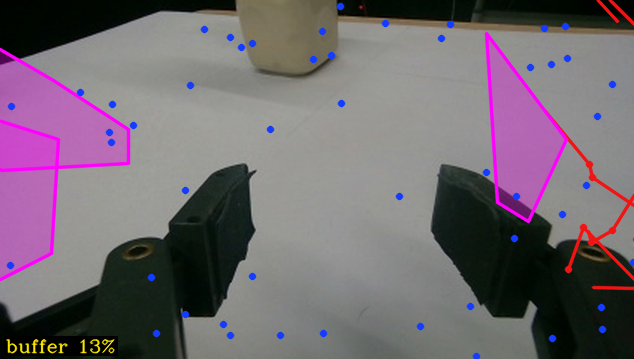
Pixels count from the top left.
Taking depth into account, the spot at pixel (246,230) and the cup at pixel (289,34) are 9.7 inches apart.
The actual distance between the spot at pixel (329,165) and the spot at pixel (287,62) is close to 5.9 inches.
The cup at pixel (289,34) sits 11.6 inches from the camera.
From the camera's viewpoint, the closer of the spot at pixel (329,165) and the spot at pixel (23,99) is the spot at pixel (329,165).
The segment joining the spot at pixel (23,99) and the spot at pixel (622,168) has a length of 21.0 inches.
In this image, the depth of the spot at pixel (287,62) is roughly 12.3 inches.
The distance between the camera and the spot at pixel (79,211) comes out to 8.0 inches.
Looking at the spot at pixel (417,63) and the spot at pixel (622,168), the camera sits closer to the spot at pixel (622,168).
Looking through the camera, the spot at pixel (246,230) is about 3.9 inches away.
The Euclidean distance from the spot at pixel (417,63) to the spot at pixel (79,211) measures 12.2 inches.
